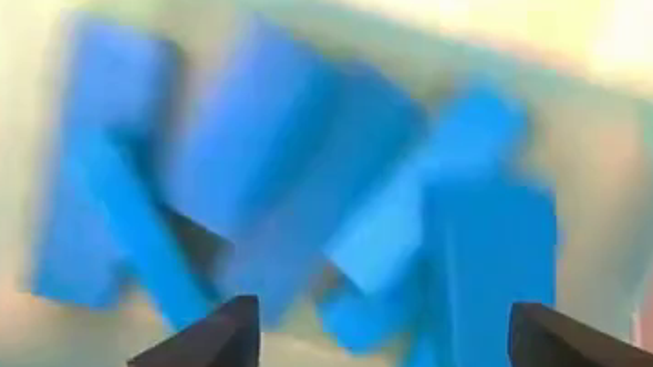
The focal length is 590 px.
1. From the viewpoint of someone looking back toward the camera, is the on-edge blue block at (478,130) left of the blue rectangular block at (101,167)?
yes
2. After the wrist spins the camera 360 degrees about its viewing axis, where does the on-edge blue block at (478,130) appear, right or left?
right
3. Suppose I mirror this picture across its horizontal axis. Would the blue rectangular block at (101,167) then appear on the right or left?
left
